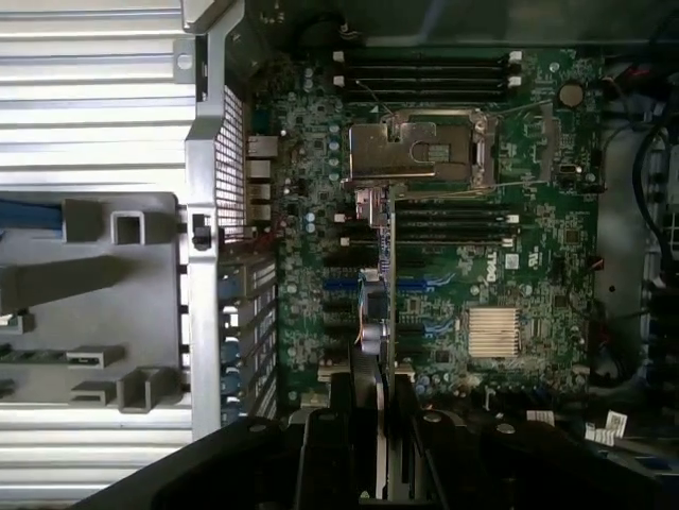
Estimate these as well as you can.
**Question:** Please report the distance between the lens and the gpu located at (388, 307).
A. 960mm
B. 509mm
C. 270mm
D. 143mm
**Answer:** D.

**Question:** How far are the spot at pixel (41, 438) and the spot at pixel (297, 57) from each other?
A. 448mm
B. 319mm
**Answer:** A.

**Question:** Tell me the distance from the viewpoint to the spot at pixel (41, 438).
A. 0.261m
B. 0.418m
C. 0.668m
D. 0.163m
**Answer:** B.

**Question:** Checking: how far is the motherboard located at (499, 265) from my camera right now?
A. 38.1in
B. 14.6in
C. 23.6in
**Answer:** B.

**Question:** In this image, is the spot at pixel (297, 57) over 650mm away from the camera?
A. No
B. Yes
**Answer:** A.

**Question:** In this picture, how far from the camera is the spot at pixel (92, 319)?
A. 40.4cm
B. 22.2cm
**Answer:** A.

